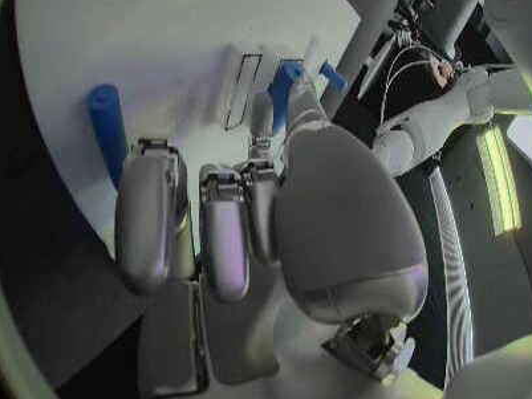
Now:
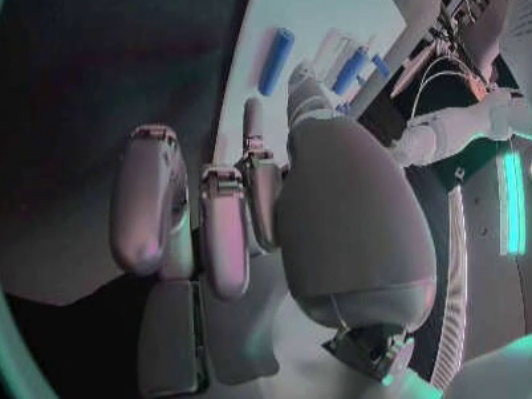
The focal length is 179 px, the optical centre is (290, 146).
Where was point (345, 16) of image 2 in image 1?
[248, 19]
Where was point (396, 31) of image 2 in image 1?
[350, 31]
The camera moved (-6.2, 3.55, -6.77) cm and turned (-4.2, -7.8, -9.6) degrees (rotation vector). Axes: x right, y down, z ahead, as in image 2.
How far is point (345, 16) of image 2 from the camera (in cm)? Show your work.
Match in image 1: (248, 19)
Lens distortion: too large to triangulate
Depth ≈ 17.1 cm
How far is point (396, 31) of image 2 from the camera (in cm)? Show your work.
Match in image 1: (350, 31)
Lens distortion: too large to triangulate
Depth ≈ 30.1 cm
